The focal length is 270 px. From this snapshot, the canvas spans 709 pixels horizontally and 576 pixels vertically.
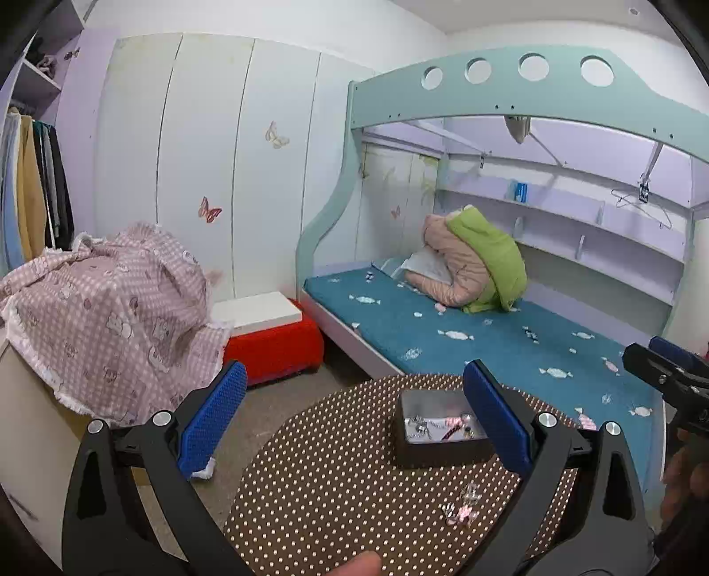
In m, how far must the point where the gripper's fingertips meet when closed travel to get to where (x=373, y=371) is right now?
1.020

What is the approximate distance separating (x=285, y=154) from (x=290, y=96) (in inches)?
13.41

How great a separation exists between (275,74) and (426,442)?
5.226ft

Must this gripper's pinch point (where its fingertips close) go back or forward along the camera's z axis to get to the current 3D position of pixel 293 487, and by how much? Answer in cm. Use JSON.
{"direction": "forward", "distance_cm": 12.6}

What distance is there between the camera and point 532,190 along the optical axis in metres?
1.404

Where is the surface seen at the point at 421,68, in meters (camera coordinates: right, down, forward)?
(0.294, -0.956, 0.891)

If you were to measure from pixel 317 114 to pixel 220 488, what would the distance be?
1845mm

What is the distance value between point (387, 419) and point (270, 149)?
52.57 inches

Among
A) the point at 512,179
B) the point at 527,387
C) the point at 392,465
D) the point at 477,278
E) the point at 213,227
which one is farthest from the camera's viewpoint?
the point at 512,179

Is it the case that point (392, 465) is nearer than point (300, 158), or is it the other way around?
point (392, 465)

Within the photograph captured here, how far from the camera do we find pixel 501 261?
1306 millimetres

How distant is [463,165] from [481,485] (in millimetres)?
2051

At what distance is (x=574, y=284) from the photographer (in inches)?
50.17

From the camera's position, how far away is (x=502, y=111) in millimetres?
685

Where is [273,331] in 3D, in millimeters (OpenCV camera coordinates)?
(-382, 217, 1228)

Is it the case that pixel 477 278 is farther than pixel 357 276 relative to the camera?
No

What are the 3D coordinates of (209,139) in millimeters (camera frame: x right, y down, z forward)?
(-698, -698, 1031)

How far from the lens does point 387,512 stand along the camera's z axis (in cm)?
23.3

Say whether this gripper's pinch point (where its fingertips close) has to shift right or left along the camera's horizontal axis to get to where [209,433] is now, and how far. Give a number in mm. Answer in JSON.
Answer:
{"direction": "left", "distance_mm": 49}

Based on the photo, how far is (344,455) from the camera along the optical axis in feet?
1.026

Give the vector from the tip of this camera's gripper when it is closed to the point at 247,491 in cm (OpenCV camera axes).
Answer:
(-12.8, 21.2, 10.7)

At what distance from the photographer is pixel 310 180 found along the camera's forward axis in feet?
4.675

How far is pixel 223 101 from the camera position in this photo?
98.5 centimetres

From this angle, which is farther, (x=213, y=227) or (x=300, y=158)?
(x=300, y=158)

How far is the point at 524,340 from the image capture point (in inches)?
43.87

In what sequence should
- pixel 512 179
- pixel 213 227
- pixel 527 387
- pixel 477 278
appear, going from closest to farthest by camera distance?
pixel 527 387, pixel 213 227, pixel 477 278, pixel 512 179

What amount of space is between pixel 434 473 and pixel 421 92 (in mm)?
1283
